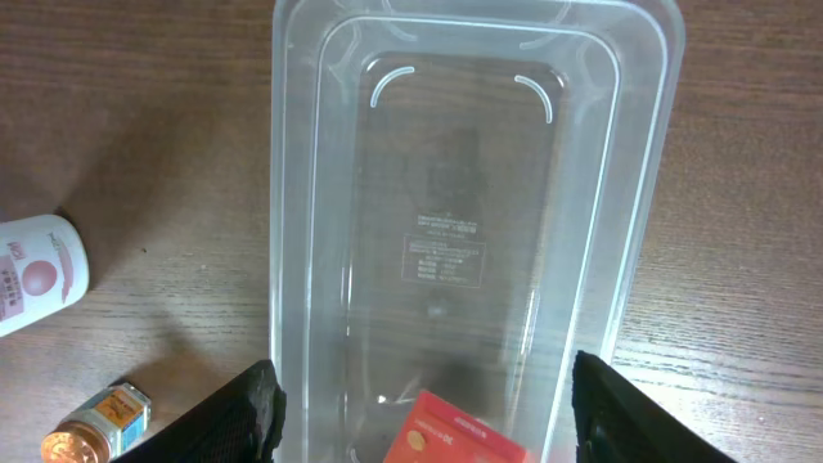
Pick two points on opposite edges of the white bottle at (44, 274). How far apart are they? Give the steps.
True size ≈ 6.4 cm
Edges: (44, 215), (44, 317)
Size in the image = 317 - 215 = 102 px
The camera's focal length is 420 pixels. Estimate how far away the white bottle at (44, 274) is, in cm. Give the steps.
Depth = focal length * true size / size in the image = 420 * 6.4 / 102 = 26.4 cm
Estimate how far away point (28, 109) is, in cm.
26.4
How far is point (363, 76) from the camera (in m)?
0.24
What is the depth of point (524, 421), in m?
0.28
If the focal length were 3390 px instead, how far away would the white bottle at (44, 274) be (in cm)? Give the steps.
Depth = focal length * true size / size in the image = 3390 * 6.4 / 102 = 212.7 cm
